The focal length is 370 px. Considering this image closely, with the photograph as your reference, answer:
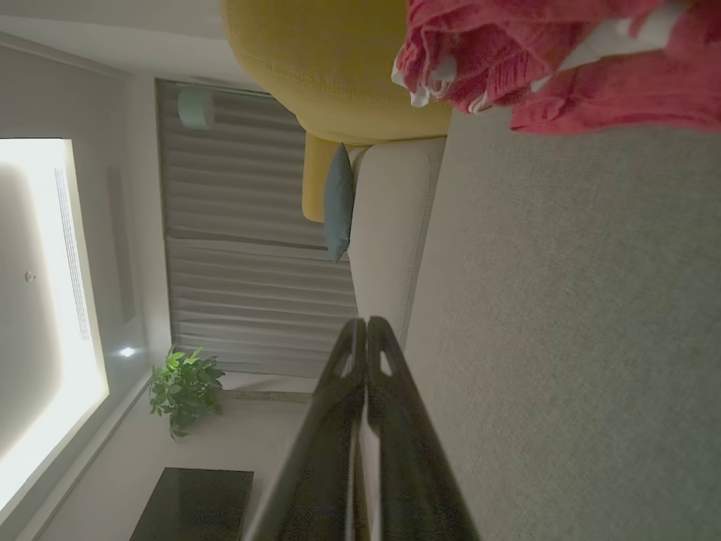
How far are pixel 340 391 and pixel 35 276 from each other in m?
3.495

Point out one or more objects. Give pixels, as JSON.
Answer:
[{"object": "garment", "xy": [580, 68]}]

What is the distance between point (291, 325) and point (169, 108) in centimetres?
243.7

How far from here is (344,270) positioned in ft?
13.104

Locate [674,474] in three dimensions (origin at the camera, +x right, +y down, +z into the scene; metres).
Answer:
(0.110, 0.071, 0.119)

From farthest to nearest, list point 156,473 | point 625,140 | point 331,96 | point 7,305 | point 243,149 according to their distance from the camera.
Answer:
point 243,149 > point 156,473 > point 7,305 > point 331,96 > point 625,140

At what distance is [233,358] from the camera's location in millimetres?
4274

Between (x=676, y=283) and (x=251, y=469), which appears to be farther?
(x=251, y=469)

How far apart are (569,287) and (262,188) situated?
3.824 meters

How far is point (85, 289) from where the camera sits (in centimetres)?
304.0

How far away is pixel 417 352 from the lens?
0.395 metres

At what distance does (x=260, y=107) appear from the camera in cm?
354.2

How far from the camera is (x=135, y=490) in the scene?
8.889 ft

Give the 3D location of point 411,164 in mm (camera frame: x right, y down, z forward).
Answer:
(96, -199, 719)

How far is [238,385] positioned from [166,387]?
2.904ft

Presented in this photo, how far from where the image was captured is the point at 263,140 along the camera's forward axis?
11.902 feet

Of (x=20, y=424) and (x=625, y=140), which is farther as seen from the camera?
(x=20, y=424)

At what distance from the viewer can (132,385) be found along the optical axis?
3.820 metres
